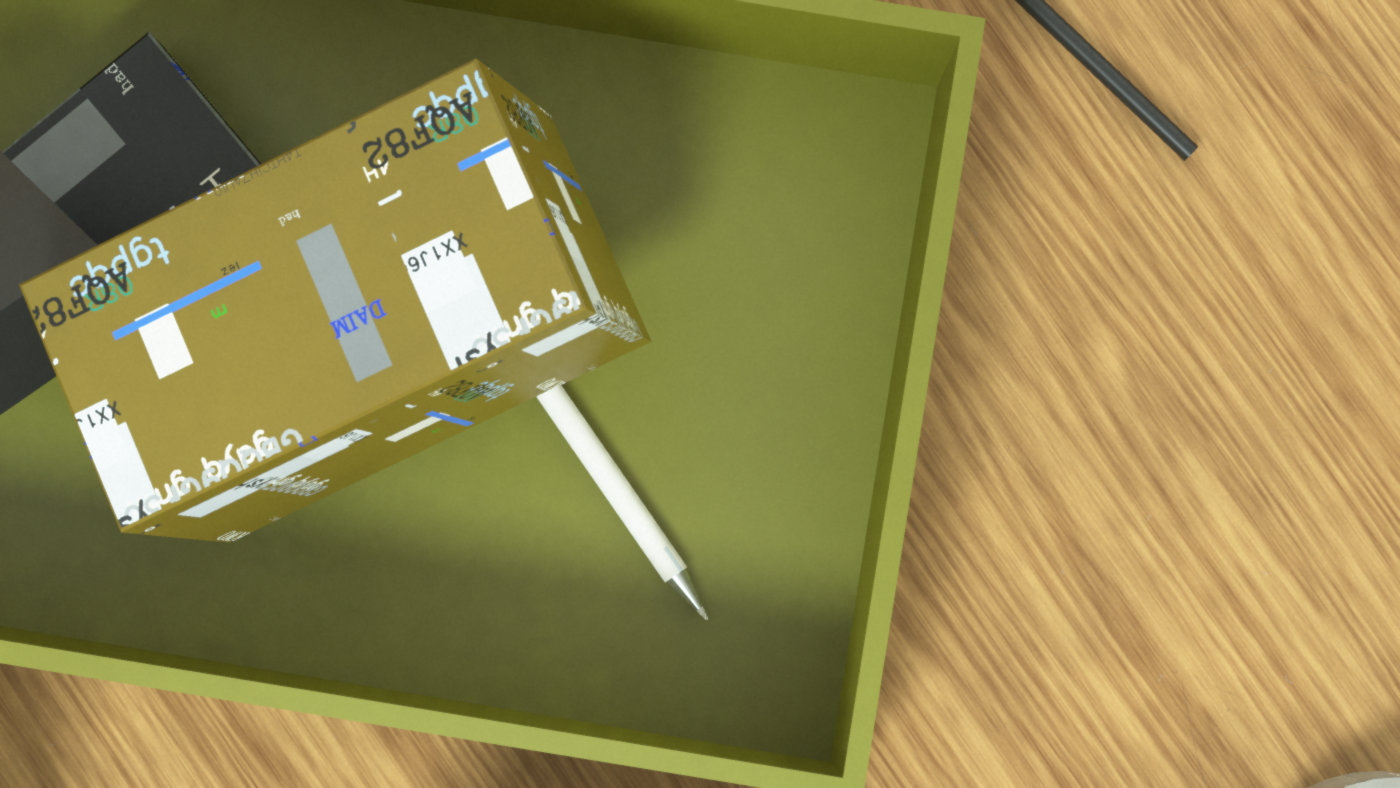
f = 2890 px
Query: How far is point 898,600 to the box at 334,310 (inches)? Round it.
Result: 8 inches.
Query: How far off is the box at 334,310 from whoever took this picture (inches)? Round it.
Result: 27 inches.
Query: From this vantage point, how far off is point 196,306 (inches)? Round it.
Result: 27 inches.
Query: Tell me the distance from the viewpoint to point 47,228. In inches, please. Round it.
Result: 29 inches.
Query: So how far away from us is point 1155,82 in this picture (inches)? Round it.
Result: 32 inches.
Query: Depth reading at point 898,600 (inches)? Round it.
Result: 31 inches.
